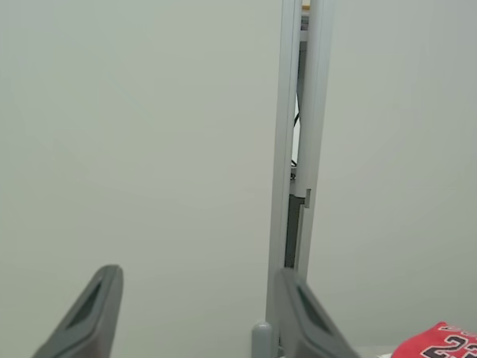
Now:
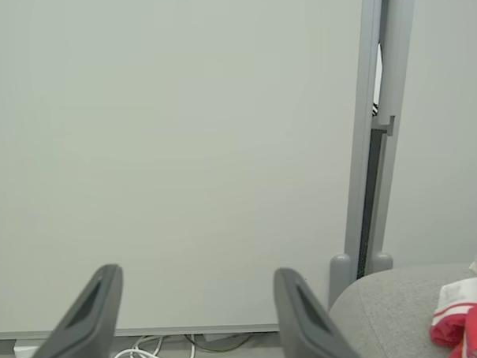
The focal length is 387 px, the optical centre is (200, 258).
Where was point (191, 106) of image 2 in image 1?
[107, 169]
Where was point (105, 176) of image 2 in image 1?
[10, 236]
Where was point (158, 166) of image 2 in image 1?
[70, 228]
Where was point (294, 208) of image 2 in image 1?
[214, 276]
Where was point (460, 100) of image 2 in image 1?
[371, 178]
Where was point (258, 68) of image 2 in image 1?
[176, 136]
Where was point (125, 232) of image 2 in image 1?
[32, 296]
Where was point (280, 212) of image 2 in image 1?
[199, 279]
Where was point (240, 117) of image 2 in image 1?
[157, 183]
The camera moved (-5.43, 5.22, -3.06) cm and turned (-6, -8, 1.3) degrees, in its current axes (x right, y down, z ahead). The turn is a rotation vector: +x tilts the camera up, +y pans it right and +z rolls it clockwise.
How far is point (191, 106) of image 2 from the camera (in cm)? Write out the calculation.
In image 1: (107, 169)
Lens distortion: small
Corrected for the turn = (107, 169) rotated by (6, 8, -1.3) degrees = (158, 129)
Shift in x = 158 − 191 = -33 px
Pixels from centre = 158 − 200 = -42 px
Depth = (focal length × move right − pixels from centre × move ahead) / shift = (387 × (-5.43) − (-42) × (-3.06)) / (-33) = (-2101.41 − 128.52) / (-33) = -2229.93 / (-33) = 67.6 cm
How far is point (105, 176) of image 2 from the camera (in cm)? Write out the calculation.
In image 1: (10, 236)
Lens distortion: small
Corrected for the turn = (10, 236) rotated by (6, 8, -1.3) degrees = (71, 201)
Shift in x = 71 − 105 = -34 px
Pixels from centre = 71 − 200 = -129 px
Depth = (focal length × move right − pixels from centre × move ahead) / shift = (387 × (-5.43) − (-129) × (-3.06)) / (-34) = (-2101.41 − 394.74) / (-34) = -2496.15 / (-34) = 73.4 cm
